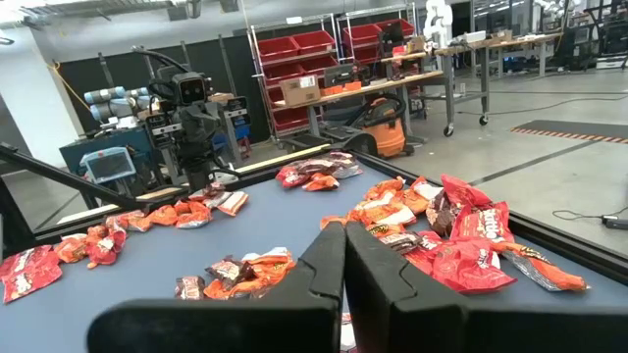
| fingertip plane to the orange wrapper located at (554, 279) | 14.2 cm. |
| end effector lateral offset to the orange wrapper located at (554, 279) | Right: 20.8 cm. |
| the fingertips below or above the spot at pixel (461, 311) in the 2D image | Above. |
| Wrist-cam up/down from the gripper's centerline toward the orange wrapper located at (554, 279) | Down. |
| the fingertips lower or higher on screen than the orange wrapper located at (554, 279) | Higher. |
